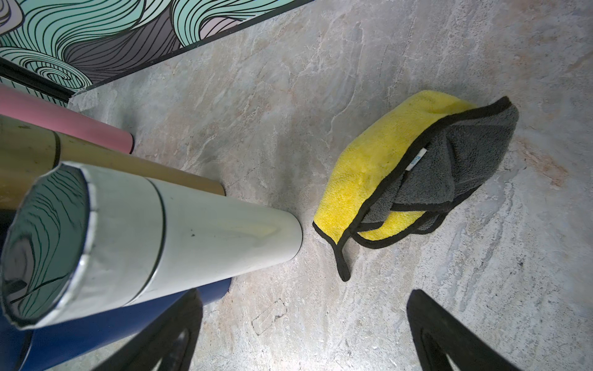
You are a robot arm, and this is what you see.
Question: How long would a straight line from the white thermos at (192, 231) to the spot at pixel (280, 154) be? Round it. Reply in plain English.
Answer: Taking depth into account, the white thermos at (192, 231) and the spot at pixel (280, 154) are 0.22 meters apart.

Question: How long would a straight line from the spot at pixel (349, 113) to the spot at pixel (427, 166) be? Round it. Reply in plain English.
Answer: Taking depth into account, the spot at pixel (349, 113) and the spot at pixel (427, 166) are 0.14 meters apart.

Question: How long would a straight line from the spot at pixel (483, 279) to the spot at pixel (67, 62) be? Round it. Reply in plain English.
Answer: Taking depth into account, the spot at pixel (483, 279) and the spot at pixel (67, 62) are 0.94 meters apart.

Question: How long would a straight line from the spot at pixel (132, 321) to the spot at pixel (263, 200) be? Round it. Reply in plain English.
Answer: Taking depth into account, the spot at pixel (132, 321) and the spot at pixel (263, 200) are 0.18 meters apart.

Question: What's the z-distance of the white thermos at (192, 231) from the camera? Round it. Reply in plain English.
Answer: The white thermos at (192, 231) appears at a camera distance of 0.12 meters.

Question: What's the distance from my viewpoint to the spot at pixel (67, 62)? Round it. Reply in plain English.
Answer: The distance between the lens and the spot at pixel (67, 62) is 0.54 meters.

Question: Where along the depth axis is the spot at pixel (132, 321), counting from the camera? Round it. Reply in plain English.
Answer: Measured from the camera, the spot at pixel (132, 321) is 0.19 meters away.

